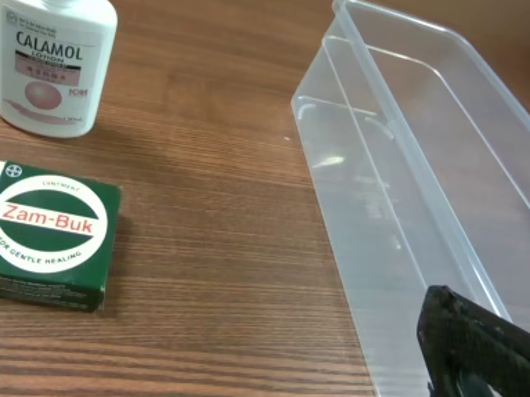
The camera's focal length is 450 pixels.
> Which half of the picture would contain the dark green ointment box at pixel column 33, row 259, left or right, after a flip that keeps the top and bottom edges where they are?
right
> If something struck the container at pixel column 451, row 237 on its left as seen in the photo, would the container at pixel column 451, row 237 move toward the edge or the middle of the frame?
the edge
